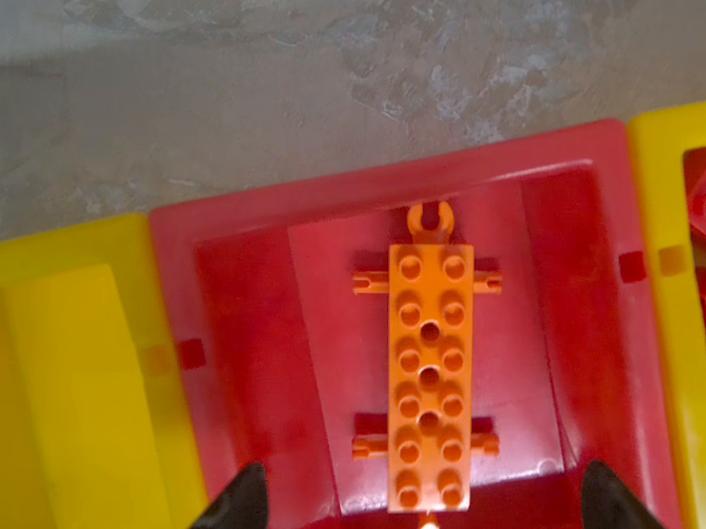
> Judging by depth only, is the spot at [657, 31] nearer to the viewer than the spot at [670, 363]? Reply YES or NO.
NO
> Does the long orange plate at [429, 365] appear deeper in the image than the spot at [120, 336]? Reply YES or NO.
NO
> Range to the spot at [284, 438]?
~15.7 cm
